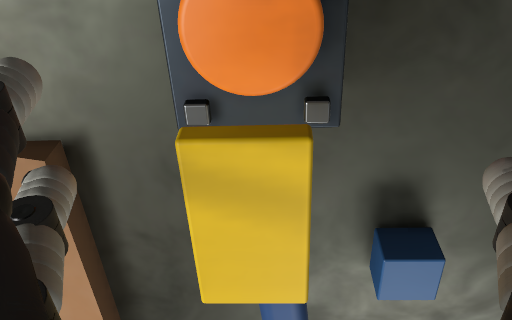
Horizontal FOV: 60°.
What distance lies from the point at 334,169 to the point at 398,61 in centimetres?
9.8

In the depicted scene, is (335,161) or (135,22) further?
(335,161)

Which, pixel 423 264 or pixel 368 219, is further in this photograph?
pixel 368 219

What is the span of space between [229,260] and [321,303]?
291 mm

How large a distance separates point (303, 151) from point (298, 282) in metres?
0.069

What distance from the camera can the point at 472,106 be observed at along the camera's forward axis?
0.325m

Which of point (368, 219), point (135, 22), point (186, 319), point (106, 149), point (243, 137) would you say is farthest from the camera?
point (186, 319)

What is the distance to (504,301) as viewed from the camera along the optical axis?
0.337 feet

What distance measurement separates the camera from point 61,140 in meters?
0.354

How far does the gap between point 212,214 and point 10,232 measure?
0.112 metres

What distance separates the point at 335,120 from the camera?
268 mm

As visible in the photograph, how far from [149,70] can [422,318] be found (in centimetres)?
36.5

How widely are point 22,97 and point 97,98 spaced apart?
226 millimetres

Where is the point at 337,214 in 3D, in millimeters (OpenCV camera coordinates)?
(71, 47, 387)

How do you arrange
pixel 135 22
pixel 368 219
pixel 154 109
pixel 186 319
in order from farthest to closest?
1. pixel 186 319
2. pixel 368 219
3. pixel 154 109
4. pixel 135 22

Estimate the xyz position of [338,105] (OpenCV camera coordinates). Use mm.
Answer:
(48, -32, 262)

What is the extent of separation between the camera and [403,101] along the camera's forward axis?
1.067 feet

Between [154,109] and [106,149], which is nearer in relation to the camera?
[154,109]

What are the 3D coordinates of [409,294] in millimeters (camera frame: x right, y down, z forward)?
(131, 115, 382)

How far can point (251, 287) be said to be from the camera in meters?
0.202

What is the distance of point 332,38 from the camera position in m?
0.240

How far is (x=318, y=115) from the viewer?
0.845ft

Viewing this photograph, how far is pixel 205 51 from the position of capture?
21.8cm
